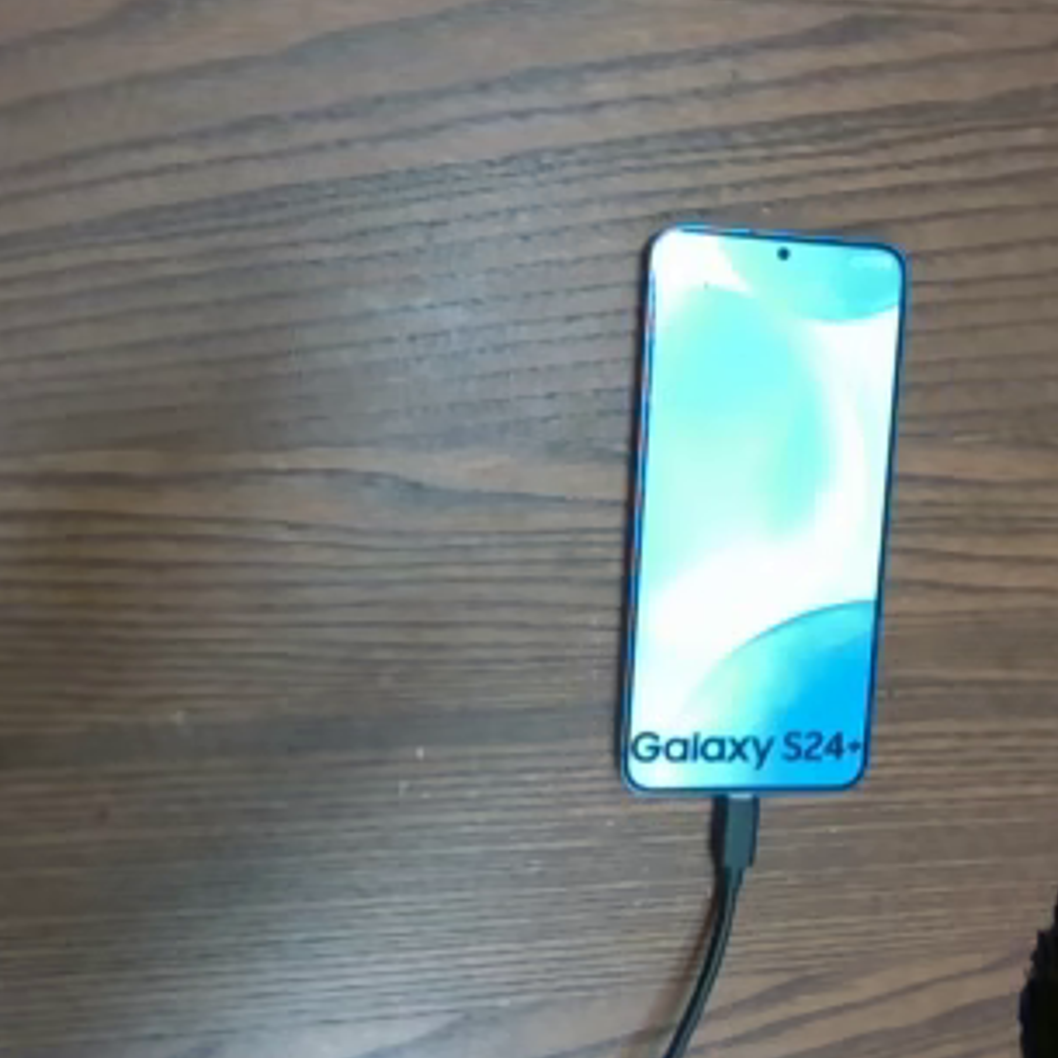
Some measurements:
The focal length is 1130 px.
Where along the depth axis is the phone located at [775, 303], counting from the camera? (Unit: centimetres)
Approximately 31.1 centimetres.
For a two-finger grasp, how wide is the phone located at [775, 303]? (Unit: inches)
Approximately 3.0 inches.
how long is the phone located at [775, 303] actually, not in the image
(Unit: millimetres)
Approximately 157 millimetres.
